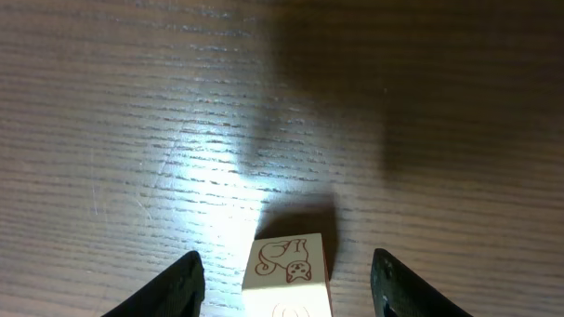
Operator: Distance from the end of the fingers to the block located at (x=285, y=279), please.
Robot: Around 0.5 inches to the block located at (x=285, y=279).
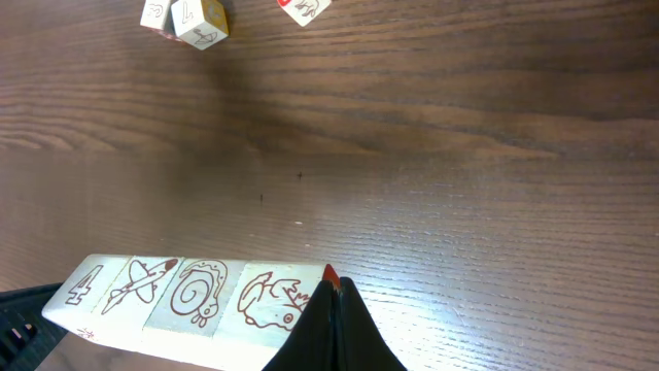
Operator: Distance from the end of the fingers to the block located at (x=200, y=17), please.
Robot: Around 9.7 inches to the block located at (x=200, y=17).
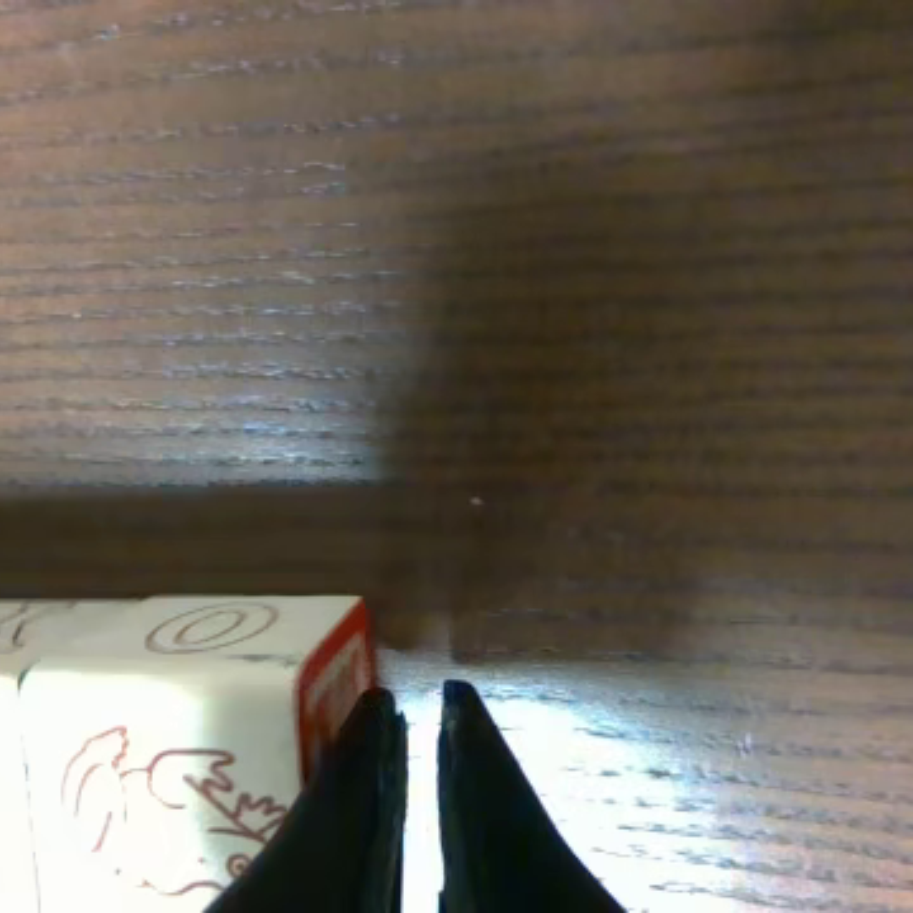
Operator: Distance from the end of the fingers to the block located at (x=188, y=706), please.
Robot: Around 1.0 inches to the block located at (x=188, y=706).
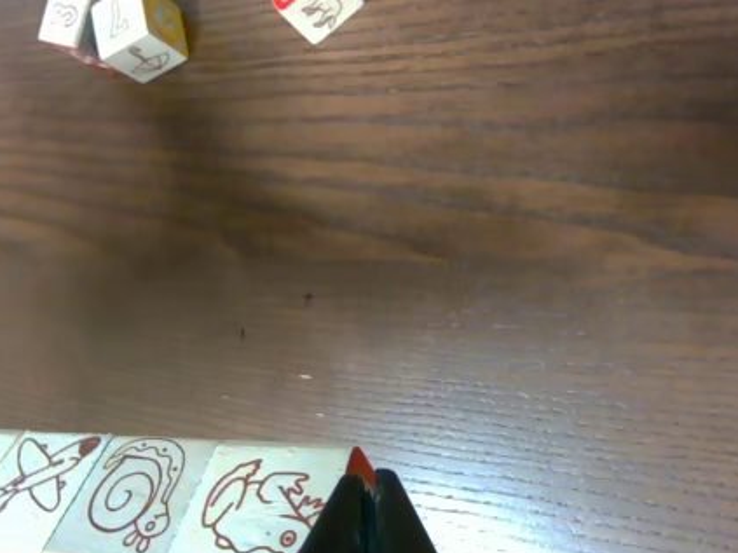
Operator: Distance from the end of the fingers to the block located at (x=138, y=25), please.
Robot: Around 9.8 inches to the block located at (x=138, y=25).
